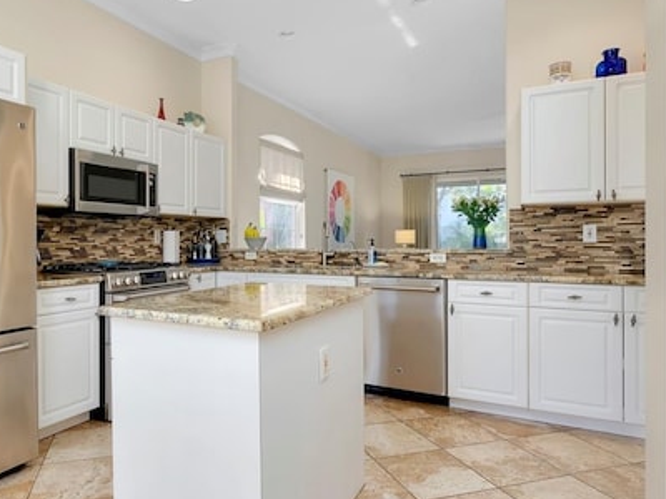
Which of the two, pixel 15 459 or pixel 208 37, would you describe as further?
pixel 208 37

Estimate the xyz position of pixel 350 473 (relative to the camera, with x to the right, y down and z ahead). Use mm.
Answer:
(63, 945, 2066)

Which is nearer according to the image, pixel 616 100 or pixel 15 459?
pixel 15 459

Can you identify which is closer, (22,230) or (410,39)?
(22,230)

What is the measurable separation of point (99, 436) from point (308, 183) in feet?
14.3

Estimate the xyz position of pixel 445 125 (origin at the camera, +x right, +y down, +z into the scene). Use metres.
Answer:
(1.58, -1.80, 7.31)

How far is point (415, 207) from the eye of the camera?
8.84 m

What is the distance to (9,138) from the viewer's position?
2.09 metres

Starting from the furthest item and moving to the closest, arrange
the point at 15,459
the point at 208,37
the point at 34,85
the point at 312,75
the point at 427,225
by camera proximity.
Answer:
the point at 427,225
the point at 312,75
the point at 208,37
the point at 34,85
the point at 15,459

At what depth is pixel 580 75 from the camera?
11.2 feet

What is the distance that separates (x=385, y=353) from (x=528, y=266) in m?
1.15

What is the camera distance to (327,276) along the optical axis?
3.73 metres

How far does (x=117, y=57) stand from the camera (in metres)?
3.52

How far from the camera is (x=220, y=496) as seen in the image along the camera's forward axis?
142 cm

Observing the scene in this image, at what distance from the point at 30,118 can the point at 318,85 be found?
142 inches

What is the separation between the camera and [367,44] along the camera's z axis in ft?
14.3

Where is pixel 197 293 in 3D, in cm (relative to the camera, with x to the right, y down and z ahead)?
(-53, 17, 182)

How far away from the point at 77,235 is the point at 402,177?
259 inches

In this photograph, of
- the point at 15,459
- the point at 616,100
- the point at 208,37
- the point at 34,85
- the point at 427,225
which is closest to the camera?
the point at 15,459

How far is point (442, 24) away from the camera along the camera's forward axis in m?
4.05

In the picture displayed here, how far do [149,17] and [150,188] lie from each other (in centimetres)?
138

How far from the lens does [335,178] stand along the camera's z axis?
717 centimetres

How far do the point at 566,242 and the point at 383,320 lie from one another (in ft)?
4.33
